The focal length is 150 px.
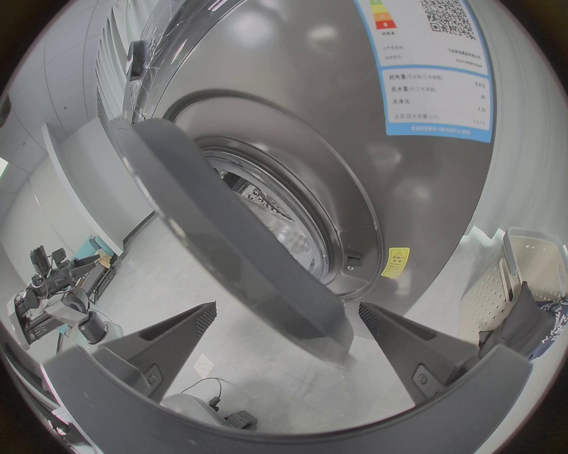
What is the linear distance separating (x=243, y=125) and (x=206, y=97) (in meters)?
0.05

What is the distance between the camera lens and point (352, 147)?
0.270ft

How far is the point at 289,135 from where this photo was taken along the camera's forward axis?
100mm

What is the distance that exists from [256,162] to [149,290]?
1546mm

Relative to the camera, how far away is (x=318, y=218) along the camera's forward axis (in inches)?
5.88

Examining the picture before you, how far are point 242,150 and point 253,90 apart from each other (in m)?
0.06

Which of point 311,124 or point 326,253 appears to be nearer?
point 311,124

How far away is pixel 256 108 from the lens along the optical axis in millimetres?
94

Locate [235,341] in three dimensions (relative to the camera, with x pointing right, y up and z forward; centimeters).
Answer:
(-21.0, -49.9, 55.5)

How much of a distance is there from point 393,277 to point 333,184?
121 millimetres

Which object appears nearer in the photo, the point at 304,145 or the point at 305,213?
the point at 304,145

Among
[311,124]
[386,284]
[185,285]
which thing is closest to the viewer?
[311,124]

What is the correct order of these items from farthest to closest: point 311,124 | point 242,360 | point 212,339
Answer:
point 212,339 → point 242,360 → point 311,124

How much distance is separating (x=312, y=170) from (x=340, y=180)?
0.077 feet

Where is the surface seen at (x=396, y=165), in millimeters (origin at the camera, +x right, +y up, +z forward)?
(66, 36, 75)

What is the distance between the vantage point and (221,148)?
148mm

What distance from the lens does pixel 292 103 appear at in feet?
0.26

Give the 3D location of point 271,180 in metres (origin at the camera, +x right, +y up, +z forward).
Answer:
(-0.012, 0.045, 0.145)

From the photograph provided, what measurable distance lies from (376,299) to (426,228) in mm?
145

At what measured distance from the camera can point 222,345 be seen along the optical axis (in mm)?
552

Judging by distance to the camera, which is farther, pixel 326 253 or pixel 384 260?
pixel 326 253

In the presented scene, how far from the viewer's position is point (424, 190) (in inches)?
2.90

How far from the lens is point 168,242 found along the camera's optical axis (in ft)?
4.71
